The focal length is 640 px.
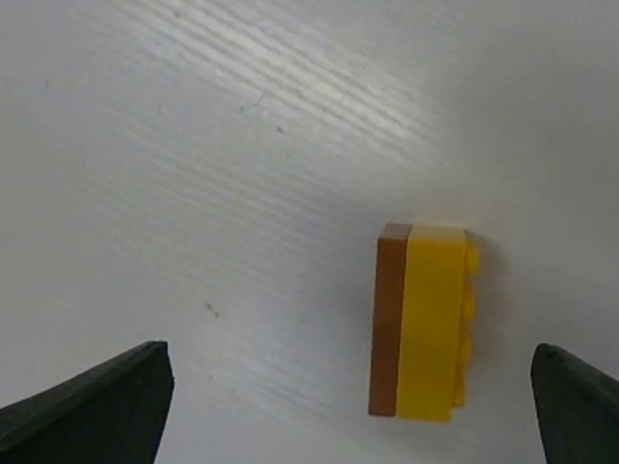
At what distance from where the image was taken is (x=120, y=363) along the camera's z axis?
0.424 feet

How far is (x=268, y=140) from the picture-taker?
240mm

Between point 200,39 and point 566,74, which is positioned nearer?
point 566,74

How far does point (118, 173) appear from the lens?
0.255 m

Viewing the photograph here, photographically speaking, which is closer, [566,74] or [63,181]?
[566,74]

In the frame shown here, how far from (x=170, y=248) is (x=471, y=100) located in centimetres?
12.8

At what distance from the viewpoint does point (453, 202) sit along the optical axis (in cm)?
22.9

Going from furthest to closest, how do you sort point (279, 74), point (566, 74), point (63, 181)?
point (63, 181) → point (279, 74) → point (566, 74)

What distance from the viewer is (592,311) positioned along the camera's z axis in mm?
223

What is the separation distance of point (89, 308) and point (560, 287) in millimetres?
188

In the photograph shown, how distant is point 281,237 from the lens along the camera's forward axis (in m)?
0.245

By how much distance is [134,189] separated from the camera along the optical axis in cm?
25.5

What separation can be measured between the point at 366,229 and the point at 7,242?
5.84 inches

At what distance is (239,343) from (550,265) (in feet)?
0.410

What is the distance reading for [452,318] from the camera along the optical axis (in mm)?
204

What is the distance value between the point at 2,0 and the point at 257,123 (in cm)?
10.7

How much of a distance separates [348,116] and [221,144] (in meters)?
0.049

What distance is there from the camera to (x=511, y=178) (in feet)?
0.731

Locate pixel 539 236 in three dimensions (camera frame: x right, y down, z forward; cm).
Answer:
(8.3, 0.1, 22.4)

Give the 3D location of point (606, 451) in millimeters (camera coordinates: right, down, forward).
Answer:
(48, 35, 95)

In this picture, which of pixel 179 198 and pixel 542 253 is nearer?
pixel 542 253

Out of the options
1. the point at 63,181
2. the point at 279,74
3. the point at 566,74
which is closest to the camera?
the point at 566,74

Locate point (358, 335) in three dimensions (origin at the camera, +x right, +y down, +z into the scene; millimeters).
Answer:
(19, 41, 245)
